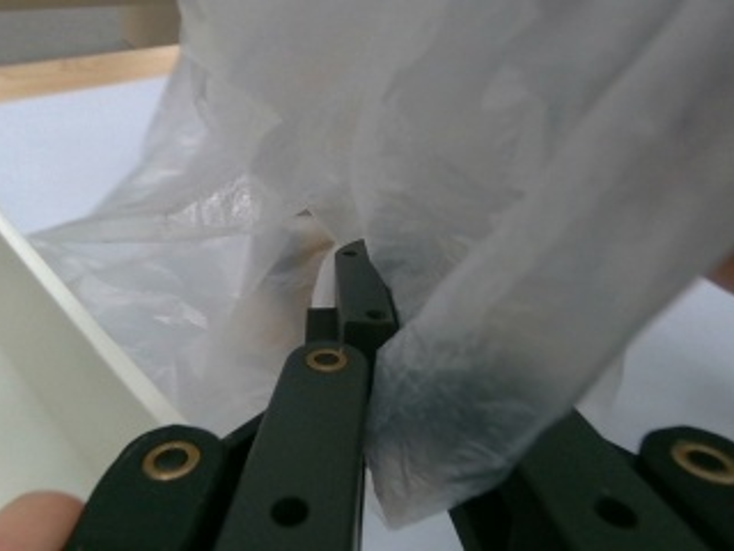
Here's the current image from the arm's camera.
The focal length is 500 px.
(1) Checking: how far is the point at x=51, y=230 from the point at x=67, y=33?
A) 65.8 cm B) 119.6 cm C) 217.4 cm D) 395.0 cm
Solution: C) 217.4 cm
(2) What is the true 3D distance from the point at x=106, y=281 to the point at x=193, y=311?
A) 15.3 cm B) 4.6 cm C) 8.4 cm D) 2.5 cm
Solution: B) 4.6 cm
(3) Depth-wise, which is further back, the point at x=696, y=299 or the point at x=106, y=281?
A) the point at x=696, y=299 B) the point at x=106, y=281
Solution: A) the point at x=696, y=299
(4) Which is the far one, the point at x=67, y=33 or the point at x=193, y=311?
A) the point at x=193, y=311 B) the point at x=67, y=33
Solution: B) the point at x=67, y=33
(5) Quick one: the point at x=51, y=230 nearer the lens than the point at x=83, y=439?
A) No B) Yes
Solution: A) No
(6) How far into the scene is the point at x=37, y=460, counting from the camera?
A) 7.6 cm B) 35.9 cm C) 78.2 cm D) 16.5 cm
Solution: D) 16.5 cm
